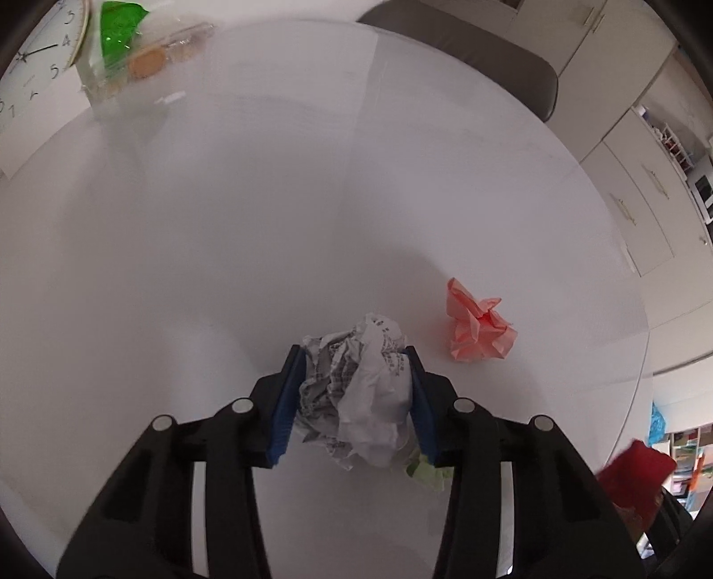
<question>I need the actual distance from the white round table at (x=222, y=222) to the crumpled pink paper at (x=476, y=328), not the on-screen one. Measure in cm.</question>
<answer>15.1 centimeters</answer>
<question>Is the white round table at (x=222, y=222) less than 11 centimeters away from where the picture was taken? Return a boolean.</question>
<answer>false</answer>
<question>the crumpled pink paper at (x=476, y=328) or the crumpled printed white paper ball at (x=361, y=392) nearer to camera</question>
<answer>the crumpled printed white paper ball</answer>
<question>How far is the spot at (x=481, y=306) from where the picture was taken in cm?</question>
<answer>12.6 centimeters</answer>
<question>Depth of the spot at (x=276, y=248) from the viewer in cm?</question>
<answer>14.8 centimeters</answer>
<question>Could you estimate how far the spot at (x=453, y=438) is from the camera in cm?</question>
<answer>6.6 centimeters</answer>
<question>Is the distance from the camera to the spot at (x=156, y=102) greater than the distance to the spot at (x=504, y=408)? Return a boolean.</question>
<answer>true</answer>
